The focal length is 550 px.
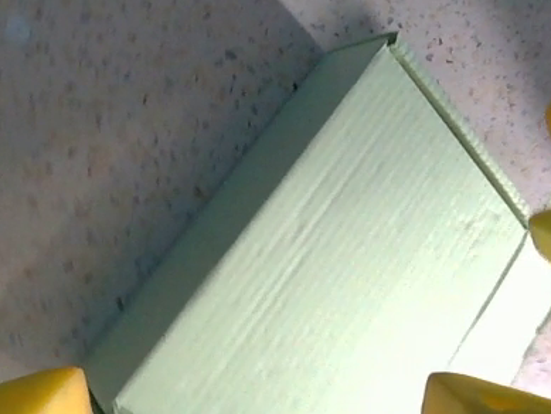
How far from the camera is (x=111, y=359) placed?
168 mm

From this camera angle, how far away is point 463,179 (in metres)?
0.205

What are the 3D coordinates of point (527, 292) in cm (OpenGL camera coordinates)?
(10.3, -3.5, -23.0)

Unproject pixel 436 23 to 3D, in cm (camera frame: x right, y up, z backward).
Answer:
(7.2, 8.2, -24.9)

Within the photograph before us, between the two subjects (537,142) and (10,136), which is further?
(537,142)

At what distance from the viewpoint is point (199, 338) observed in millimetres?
158

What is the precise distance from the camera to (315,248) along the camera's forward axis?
0.575 feet

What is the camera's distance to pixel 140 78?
18.5cm

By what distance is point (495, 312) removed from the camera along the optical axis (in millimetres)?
220

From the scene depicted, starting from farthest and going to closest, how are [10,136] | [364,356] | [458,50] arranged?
1. [458,50]
2. [364,356]
3. [10,136]

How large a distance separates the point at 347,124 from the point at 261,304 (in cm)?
6.3

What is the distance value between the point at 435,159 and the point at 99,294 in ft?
0.412

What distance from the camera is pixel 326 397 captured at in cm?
18.3

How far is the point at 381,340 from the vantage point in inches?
7.57

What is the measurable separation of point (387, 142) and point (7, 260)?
12.9 cm

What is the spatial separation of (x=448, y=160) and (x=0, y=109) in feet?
0.497

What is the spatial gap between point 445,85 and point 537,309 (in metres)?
0.104

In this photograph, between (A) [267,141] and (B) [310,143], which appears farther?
(A) [267,141]

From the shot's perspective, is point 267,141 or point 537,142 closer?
point 267,141

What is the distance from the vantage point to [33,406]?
7.4 centimetres

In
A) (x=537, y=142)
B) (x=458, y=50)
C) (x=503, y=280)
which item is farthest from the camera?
(x=537, y=142)

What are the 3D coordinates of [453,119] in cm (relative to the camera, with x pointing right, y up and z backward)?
(6.3, 3.1, -19.9)

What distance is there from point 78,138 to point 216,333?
3.05 inches
